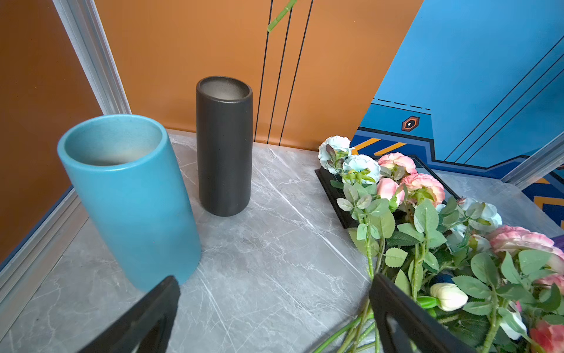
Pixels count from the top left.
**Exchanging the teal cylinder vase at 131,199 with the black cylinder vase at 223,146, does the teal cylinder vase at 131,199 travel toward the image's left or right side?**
right

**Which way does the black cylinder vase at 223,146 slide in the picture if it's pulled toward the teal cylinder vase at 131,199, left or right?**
left

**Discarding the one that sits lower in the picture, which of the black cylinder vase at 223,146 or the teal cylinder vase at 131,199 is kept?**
the black cylinder vase

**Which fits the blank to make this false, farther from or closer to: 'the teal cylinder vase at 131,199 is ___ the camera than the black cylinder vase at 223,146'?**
farther from

